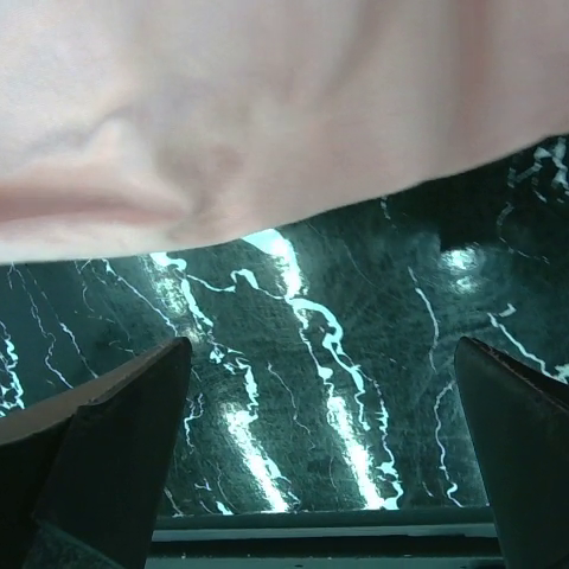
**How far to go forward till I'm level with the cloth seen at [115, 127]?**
3.1 inches

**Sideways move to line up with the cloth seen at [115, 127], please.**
Left by 3.1 inches

